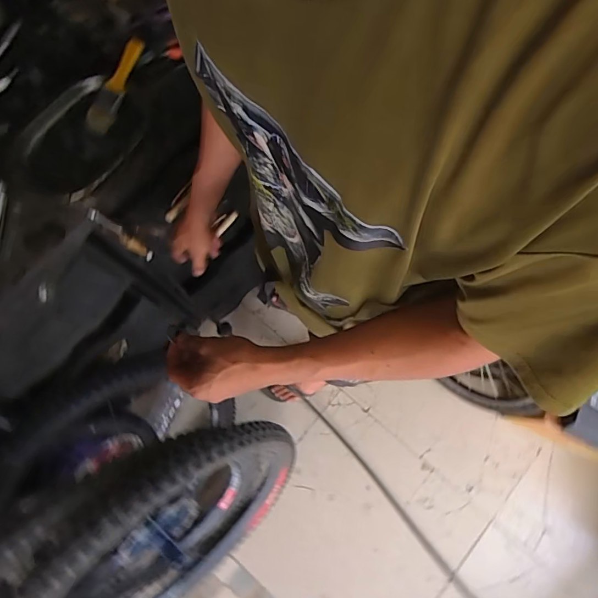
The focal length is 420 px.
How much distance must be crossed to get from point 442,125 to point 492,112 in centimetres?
2.0

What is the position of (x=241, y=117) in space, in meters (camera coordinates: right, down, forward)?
(-0.041, -0.129, 0.302)

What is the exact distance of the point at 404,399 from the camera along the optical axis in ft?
4.627

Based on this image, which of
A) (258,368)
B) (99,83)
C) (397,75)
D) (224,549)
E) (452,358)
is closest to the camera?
(397,75)

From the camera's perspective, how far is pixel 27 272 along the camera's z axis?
60.3cm

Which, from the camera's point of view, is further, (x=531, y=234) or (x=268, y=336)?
(x=268, y=336)

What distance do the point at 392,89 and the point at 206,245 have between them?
549mm

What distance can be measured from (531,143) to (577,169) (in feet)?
0.066

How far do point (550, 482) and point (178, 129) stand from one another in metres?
1.460

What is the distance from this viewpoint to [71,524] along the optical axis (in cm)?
70.5

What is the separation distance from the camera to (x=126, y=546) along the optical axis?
924 millimetres

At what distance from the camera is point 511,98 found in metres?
0.161

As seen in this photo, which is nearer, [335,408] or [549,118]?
[549,118]

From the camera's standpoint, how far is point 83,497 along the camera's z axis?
73.3 centimetres

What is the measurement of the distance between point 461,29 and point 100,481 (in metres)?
0.845

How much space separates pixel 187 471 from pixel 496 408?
92.0 cm

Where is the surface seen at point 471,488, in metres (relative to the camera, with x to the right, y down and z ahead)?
(0.544, 0.597, 1.335)

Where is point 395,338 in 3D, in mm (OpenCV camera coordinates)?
(94, 38, 411)

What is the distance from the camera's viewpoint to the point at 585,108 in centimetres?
14.7

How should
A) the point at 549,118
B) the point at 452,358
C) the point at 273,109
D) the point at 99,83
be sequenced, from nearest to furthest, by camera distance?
the point at 549,118 → the point at 273,109 → the point at 452,358 → the point at 99,83

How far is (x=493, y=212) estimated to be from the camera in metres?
0.192

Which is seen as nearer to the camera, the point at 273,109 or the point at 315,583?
the point at 273,109

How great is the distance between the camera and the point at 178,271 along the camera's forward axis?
92.5 centimetres
